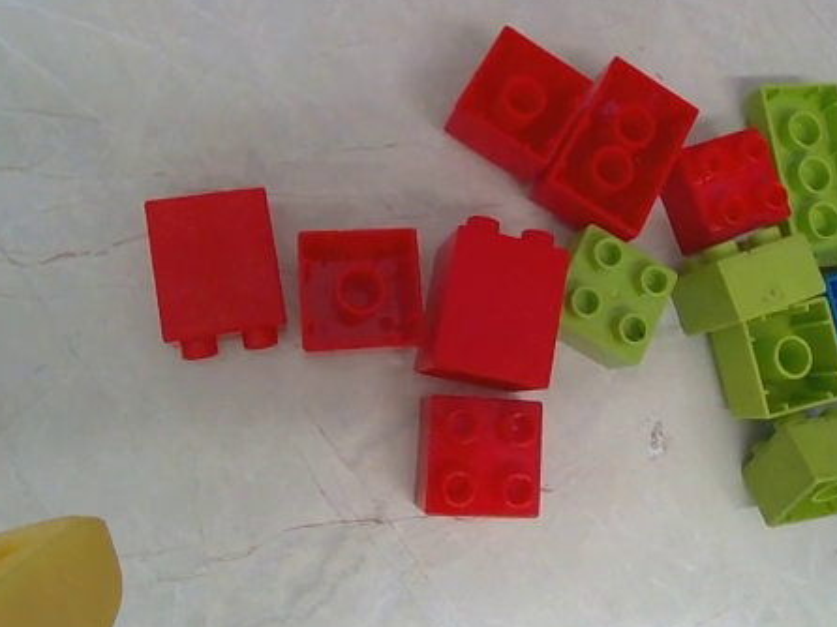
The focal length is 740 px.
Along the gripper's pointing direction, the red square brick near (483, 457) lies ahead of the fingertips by 8.9 centimeters.
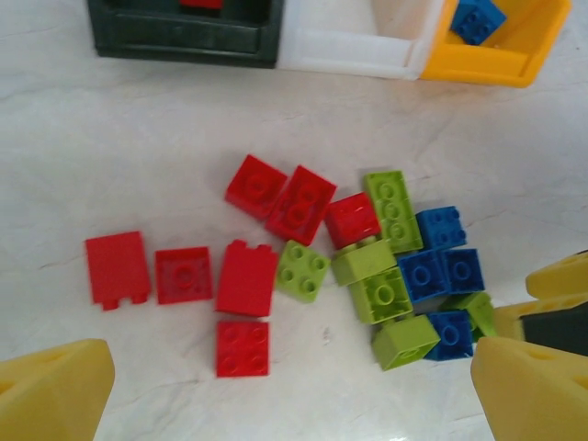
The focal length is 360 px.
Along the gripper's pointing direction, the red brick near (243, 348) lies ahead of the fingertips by 9.0 centimeters.
